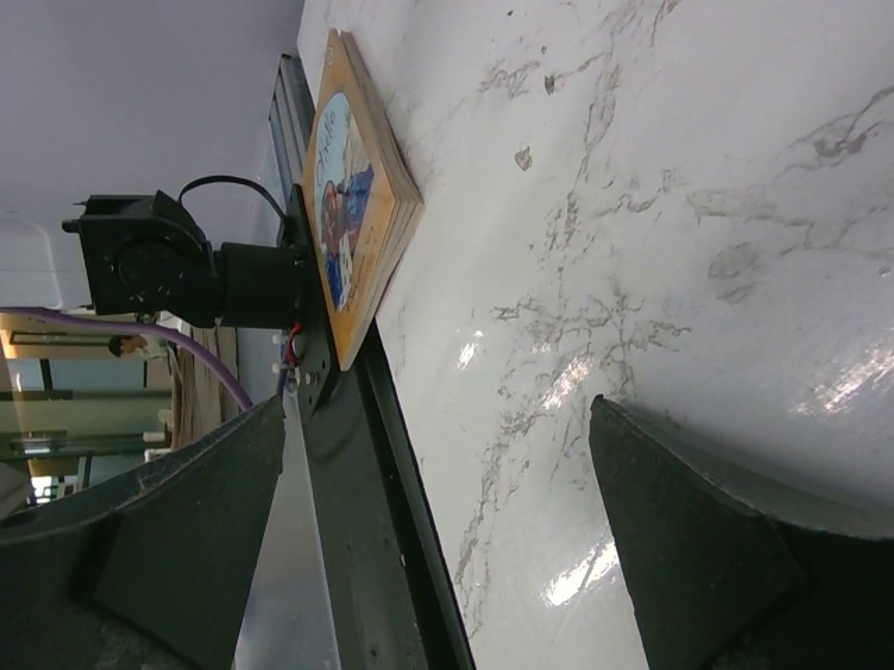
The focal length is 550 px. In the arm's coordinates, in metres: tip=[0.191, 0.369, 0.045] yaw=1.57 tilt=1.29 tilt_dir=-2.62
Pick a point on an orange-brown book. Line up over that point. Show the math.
Orange-brown book: pixel (361, 194)
Where the gripper would land: (557, 410)
Error right in the picture ≈ -0.151 m
Error up in the picture ≈ 0.121 m
Picture right, in the arm's axes = (cos(yaw), sin(yaw)) = (cos(1.57), sin(1.57)) = (0.001, 1.000)
Picture up, in the arm's axes = (-sin(yaw), cos(yaw)) = (-1.000, 0.001)
Move = error right * picture right + error up * picture up = -0.151 * (0.001, 1.000) + 0.121 * (-1.000, 0.001) = (-0.121, -0.151) m
Goal = tip + move = (0.191, 0.369) + (-0.121, -0.151) = (0.070, 0.218) m
Length of the move = sqrt((-0.121)^2 + (-0.151)^2) = 0.193 m
Lined up already (within 0.02 m)? 0.193 >= 0.02, so no
